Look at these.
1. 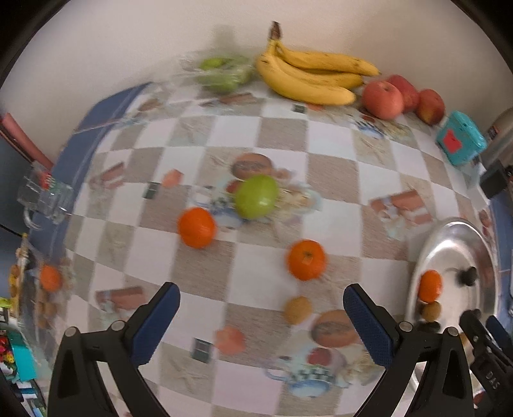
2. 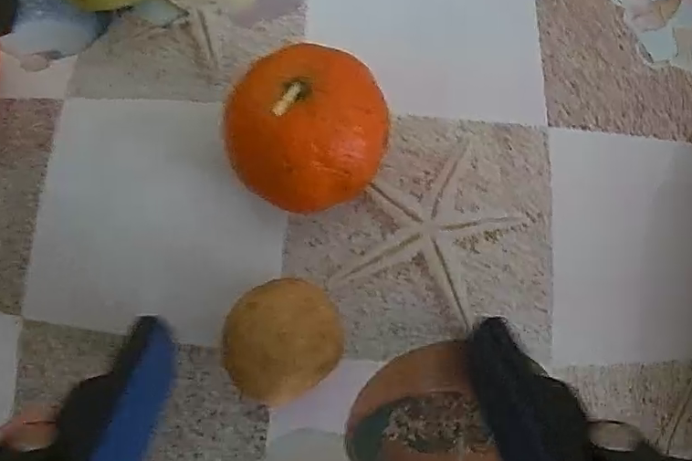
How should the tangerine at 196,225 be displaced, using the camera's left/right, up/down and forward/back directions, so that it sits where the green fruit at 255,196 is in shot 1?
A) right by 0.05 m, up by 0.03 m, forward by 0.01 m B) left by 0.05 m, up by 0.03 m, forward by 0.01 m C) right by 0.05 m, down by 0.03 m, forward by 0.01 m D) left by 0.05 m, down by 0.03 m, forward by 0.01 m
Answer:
A
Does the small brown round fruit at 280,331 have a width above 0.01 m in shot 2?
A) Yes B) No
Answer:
A
